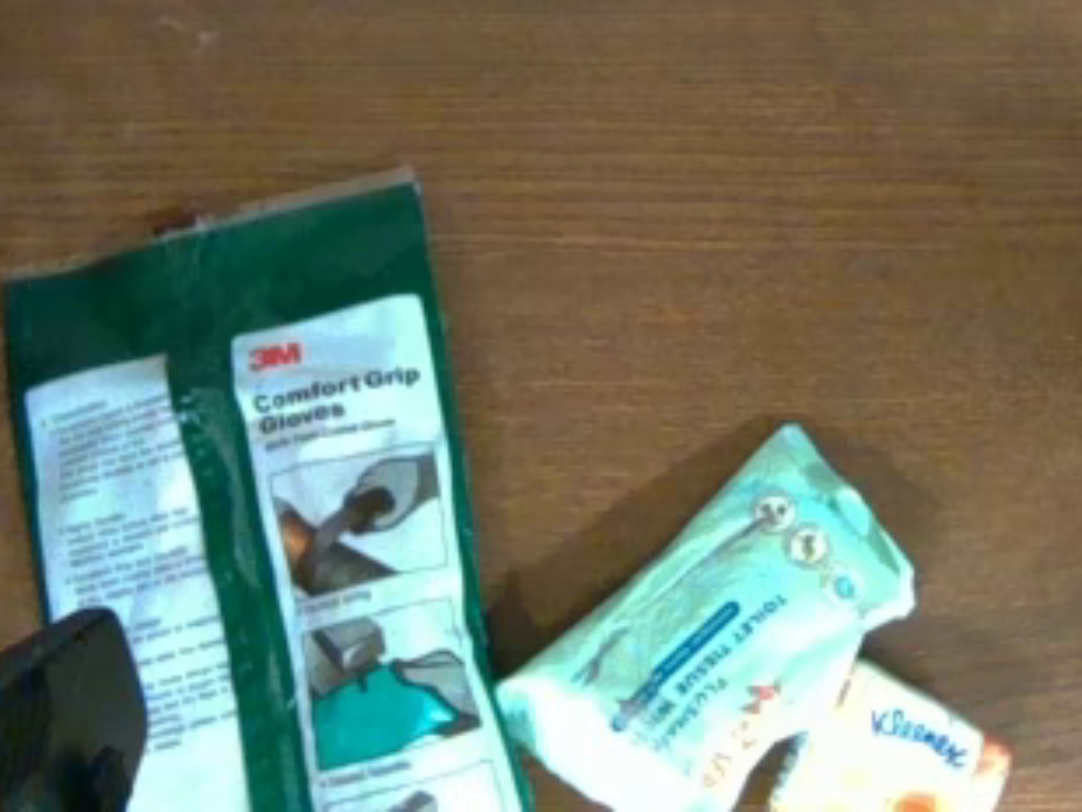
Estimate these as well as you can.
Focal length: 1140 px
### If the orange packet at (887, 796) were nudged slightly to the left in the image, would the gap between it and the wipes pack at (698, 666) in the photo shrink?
Yes.

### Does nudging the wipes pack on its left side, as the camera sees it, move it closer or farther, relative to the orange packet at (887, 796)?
Closer.

